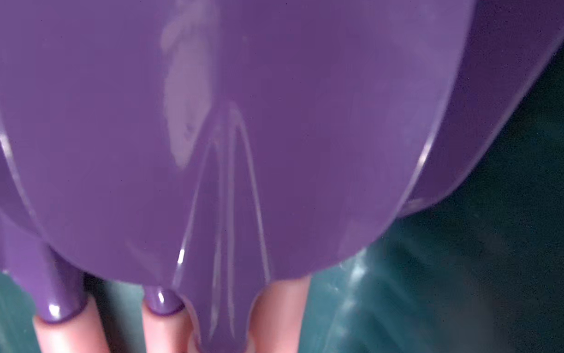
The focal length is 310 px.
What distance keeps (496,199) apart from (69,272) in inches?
4.48

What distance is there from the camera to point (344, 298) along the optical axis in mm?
125

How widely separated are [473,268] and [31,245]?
0.117 meters

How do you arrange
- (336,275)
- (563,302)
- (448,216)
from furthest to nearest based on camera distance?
(336,275) → (448,216) → (563,302)

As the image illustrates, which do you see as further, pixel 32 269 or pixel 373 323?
pixel 373 323

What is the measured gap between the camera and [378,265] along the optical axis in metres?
0.118

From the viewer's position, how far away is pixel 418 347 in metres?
0.105

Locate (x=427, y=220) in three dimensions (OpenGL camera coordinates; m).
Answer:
(0.042, -0.013, -0.102)

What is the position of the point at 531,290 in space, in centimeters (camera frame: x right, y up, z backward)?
(5.2, -2.3, -7.7)

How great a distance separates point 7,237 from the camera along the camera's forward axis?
2.75 inches

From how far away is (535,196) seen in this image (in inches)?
3.02

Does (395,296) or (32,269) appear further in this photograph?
(395,296)

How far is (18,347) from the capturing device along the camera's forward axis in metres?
0.093

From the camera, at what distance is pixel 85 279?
90mm

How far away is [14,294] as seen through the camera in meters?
0.085

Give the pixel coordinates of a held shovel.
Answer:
[221, 108]

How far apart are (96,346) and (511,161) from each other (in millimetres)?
122
